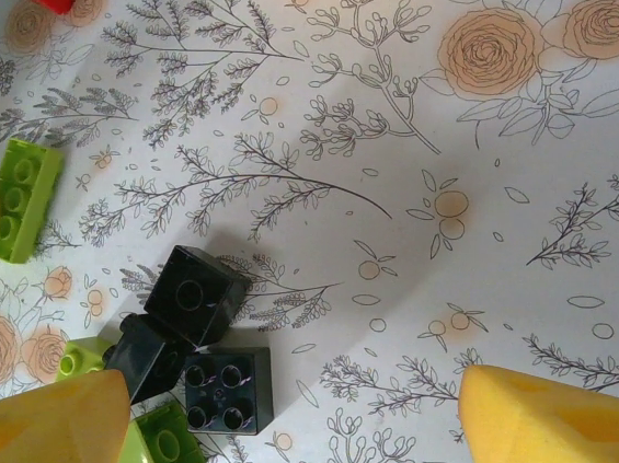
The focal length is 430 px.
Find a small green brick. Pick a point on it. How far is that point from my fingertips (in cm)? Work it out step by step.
Where the fingertips would meet: pixel (294, 390), depth ≈ 9.3 cm
Small green brick: pixel (29, 170), depth ≈ 22.9 cm
Ahead = object depth - fingertip depth = 22.9 - 9.3 = 13.6 cm
Right of the fingertips ≈ -14.2 cm
Down from the fingertips ≈ -6.7 cm
Total distance = sqrt(ahead^2 + right^2 + down^2) = sqrt(13.6^2 + (-14.2)^2 + (-6.7)^2) = 20.8 cm
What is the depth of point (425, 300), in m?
0.171
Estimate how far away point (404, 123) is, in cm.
18.2
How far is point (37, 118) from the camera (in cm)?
24.7
